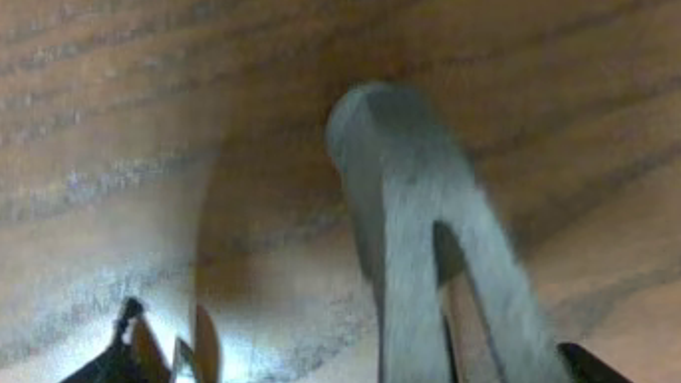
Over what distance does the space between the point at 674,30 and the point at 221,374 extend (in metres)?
0.100

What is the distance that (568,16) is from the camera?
106mm

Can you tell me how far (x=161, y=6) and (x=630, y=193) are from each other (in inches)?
3.41

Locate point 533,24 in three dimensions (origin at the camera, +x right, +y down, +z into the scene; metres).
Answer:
(0.032, -0.028, 0.107)

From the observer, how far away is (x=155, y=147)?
0.366 ft

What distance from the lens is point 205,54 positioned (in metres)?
0.108

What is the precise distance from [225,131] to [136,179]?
0.059 ft

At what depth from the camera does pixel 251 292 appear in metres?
0.117

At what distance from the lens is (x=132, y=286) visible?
0.117m

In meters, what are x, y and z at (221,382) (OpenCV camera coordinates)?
(-0.022, 0.035, 0.120)

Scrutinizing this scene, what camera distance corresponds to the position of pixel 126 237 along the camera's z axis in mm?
115

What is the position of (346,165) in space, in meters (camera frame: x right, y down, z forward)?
(0.001, -0.004, 0.105)

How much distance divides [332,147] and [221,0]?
3.1cm

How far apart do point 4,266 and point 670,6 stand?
124 millimetres

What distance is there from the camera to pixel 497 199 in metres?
0.113

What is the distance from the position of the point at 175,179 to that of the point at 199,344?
0.031m

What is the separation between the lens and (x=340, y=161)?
10.9cm

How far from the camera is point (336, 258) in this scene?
11.5 centimetres
